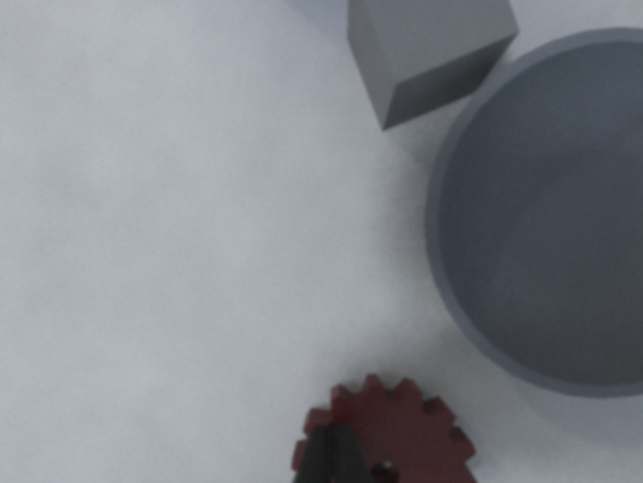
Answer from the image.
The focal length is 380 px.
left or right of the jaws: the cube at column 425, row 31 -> Right
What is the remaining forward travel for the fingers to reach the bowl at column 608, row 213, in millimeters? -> 5 mm
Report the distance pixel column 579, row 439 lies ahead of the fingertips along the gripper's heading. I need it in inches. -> 0.4 in
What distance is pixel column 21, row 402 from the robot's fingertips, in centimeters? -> 10.0 cm
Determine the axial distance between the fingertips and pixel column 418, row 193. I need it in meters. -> 0.011 m
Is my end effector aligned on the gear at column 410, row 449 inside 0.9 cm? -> No
